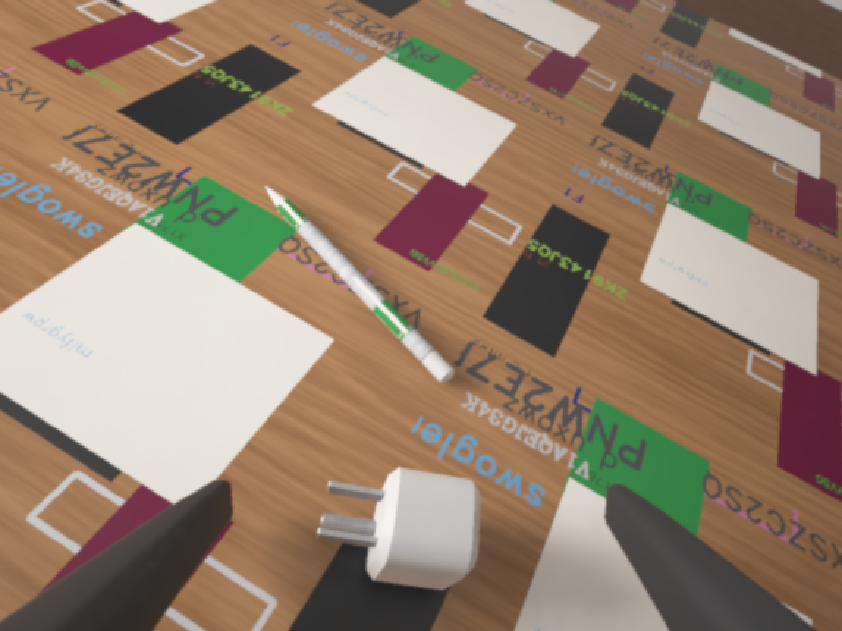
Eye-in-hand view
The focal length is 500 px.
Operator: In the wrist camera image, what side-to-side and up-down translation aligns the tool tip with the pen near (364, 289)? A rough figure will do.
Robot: 2 centimetres left; 5 centimetres up.
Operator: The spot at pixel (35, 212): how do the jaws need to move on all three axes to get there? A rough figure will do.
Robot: 15 centimetres left; 8 centimetres up; 7 centimetres forward.
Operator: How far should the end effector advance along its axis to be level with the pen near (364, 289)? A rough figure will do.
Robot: 7 centimetres.
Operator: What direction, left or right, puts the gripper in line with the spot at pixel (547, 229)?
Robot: Right.
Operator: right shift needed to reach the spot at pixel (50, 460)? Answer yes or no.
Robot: No.
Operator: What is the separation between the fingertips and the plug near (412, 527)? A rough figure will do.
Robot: 2 centimetres.
